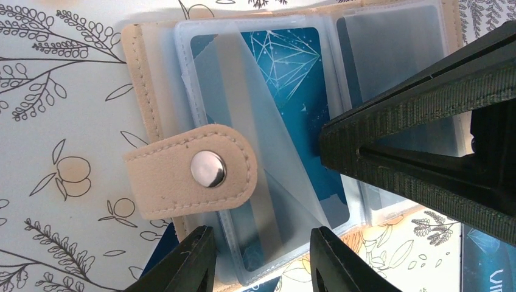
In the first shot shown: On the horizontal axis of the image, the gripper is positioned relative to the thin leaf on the right.
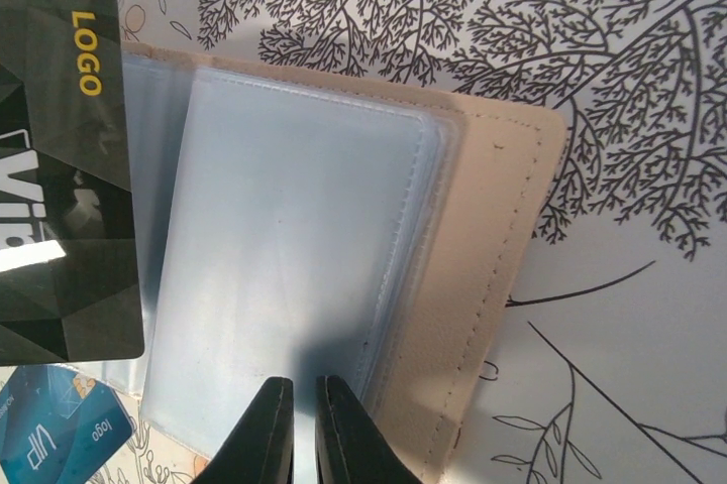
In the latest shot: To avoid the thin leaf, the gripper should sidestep left.
